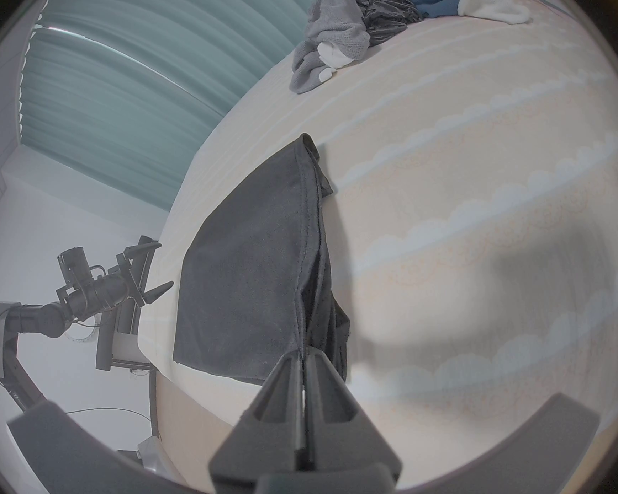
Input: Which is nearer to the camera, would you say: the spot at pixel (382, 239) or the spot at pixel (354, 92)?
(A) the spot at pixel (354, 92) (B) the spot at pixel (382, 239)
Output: (B) the spot at pixel (382, 239)
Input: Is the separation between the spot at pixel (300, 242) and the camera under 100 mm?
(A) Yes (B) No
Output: (B) No
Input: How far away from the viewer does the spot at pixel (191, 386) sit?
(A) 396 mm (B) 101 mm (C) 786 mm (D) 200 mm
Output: (D) 200 mm
